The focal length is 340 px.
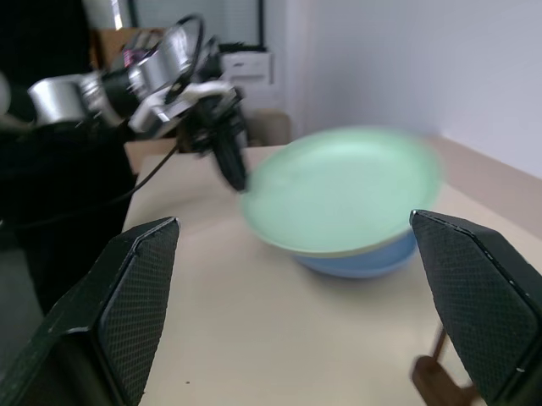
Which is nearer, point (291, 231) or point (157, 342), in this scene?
point (157, 342)

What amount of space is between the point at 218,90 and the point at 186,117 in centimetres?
4.5

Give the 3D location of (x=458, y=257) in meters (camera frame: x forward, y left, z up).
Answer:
(0.078, -0.045, -0.013)

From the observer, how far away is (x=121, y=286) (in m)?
0.064

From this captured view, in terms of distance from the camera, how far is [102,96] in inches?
15.25

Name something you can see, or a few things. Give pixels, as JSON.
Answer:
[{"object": "blue plate", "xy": [361, 262]}]

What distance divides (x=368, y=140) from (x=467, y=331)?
335 mm

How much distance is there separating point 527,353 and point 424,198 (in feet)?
0.842

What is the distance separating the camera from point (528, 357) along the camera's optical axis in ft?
0.198

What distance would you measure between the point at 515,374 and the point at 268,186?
0.334 meters

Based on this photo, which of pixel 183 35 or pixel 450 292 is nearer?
pixel 450 292

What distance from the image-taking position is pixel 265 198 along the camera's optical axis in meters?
0.376

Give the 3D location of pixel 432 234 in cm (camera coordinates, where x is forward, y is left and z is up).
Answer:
(9.1, -4.5, -0.9)

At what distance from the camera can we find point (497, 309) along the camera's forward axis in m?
0.065

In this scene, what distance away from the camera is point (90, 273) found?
0.066 metres

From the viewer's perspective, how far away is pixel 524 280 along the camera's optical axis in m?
0.062

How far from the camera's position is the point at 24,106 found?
360mm
